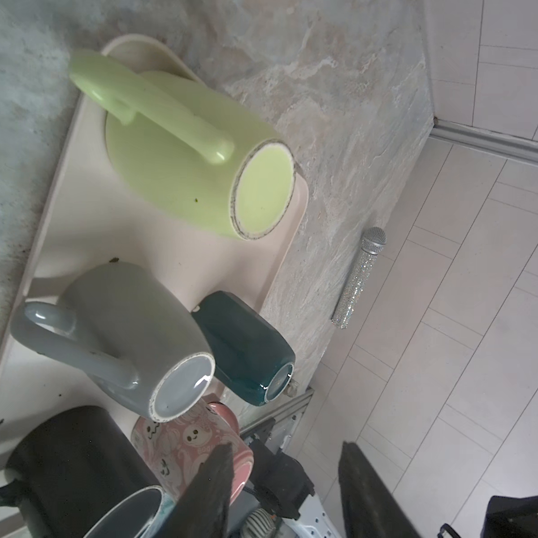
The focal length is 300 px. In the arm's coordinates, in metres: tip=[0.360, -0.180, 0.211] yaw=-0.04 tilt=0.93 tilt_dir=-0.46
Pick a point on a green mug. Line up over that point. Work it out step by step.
Green mug: pixel (198, 155)
Spot straight below the gripper: (23, 215)
Offset right in the image ≈ 0.069 m
Offset up in the image ≈ 0.035 m
Image right, in the arm's axes = (cos(yaw), sin(yaw)) = (cos(-0.04), sin(-0.04)) = (0.999, -0.040)
Image up, in the arm's axes = (-sin(yaw), cos(yaw)) = (0.040, 0.999)
Move = offset right × image right + offset up × image up = 0.069 × (0.999, -0.040) + 0.035 × (0.040, 0.999) = (0.070, 0.032) m
New position = tip + move = (0.360, -0.180) + (0.070, 0.032) = (0.430, -0.148) m
Length of the move = √(0.070² + 0.032²) = 0.077 m
Lined up before moving (within 0.02 m)? 0.077 ≥ 0.02, so no
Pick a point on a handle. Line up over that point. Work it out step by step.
Handle: pixel (114, 86)
Spot straight below the gripper: (23, 215)
Offset right in the image ≈ 0.054 m
Offset up in the image ≈ 0.062 m
Image right, in the arm's axes = (cos(yaw), sin(yaw)) = (cos(-0.04), sin(-0.04)) = (0.999, -0.040)
Image up, in the arm's axes = (-sin(yaw), cos(yaw)) = (0.040, 0.999)
Move = offset right × image right + offset up × image up = 0.054 × (0.999, -0.040) + 0.062 × (0.040, 0.999) = (0.056, 0.060) m
New position = tip + move = (0.360, -0.180) + (0.056, 0.060) = (0.416, -0.120) m
Length of the move = √(0.056² + 0.060²) = 0.082 m
Lined up before moving (within 0.02 m)? 0.082 ≥ 0.02, so no
